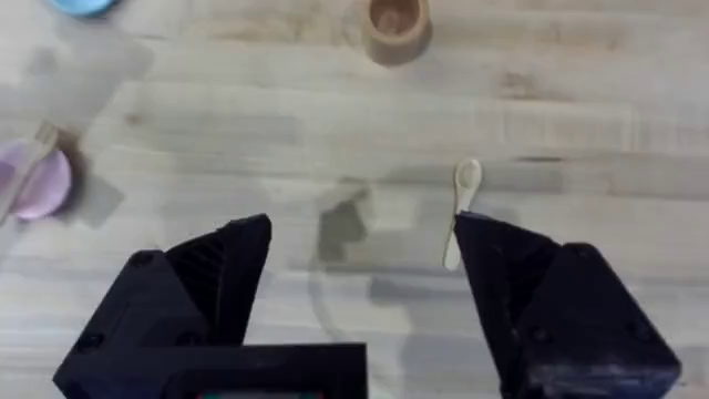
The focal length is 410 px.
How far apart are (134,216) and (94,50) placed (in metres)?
0.173

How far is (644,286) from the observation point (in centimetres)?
39.2

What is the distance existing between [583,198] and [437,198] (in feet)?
0.465

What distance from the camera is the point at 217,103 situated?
403 millimetres

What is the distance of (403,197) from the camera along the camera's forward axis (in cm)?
39.7

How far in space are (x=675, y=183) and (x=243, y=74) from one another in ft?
1.431

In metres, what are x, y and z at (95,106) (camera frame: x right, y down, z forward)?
(-0.264, -0.087, 0.406)

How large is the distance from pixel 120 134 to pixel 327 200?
0.218 metres

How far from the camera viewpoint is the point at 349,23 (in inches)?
15.85

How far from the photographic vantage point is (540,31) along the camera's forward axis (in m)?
0.398

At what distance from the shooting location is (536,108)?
1.301 feet

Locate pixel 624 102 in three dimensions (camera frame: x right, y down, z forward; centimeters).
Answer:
(25.8, -8.9, 39.5)

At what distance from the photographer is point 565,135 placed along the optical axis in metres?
0.395

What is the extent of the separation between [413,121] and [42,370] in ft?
1.453

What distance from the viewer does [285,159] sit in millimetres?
401

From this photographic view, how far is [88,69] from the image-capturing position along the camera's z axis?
40.7 cm

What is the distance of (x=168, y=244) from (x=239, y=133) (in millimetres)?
130

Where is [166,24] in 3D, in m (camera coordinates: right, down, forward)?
(-0.193, -0.170, 0.407)
